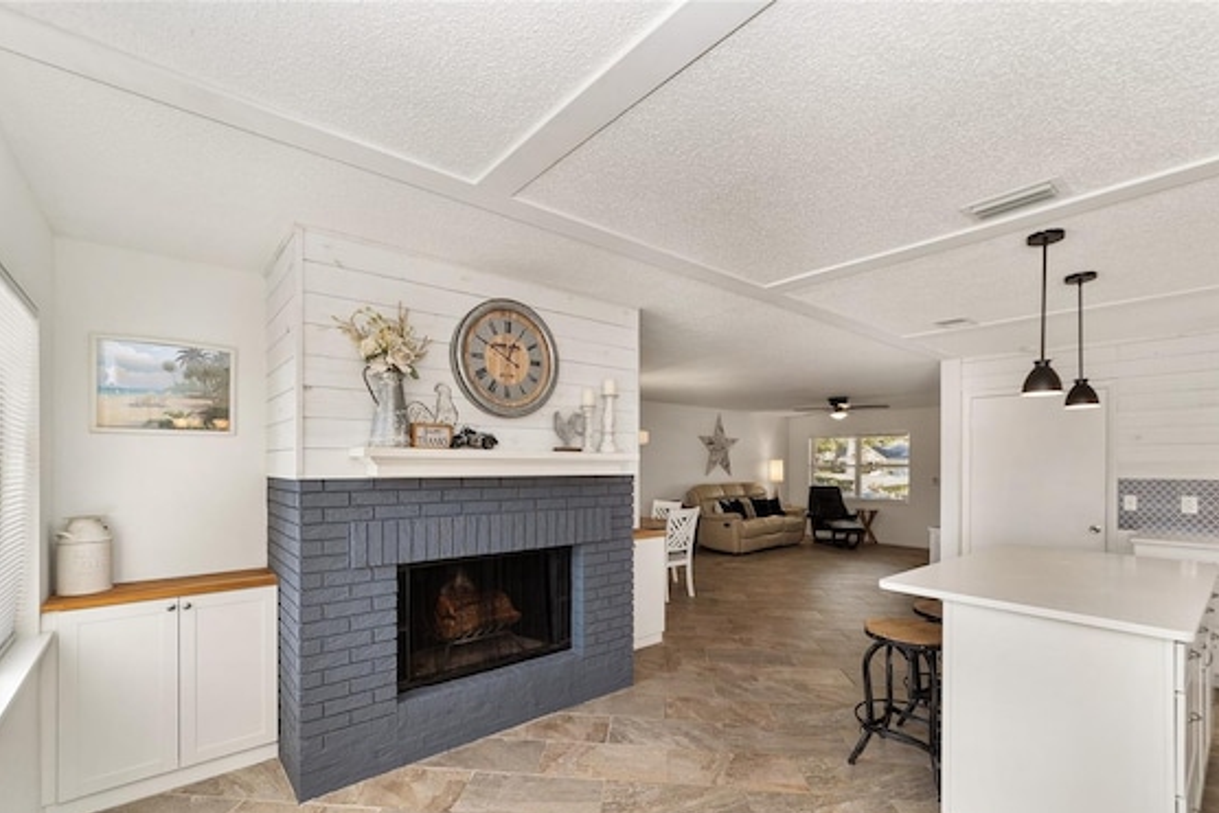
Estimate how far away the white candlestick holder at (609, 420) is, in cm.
330.1
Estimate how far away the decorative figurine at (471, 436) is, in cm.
277.4
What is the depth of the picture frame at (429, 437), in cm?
258.4
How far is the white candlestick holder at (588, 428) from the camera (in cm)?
327.5
